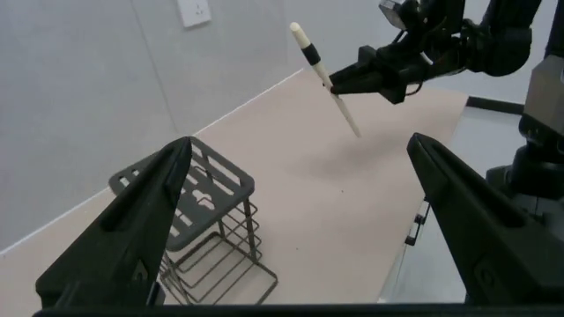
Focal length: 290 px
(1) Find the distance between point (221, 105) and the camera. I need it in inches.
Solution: Roughly 33.9 inches.
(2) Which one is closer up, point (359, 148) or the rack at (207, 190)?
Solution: The rack at (207, 190), it seems.
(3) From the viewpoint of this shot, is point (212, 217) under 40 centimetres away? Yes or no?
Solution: Yes.
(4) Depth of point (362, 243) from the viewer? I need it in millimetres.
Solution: Roughly 454 millimetres.
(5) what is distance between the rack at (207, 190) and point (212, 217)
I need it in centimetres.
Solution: Somewhere around 3.7 centimetres.
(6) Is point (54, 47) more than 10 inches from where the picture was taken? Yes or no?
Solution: Yes.
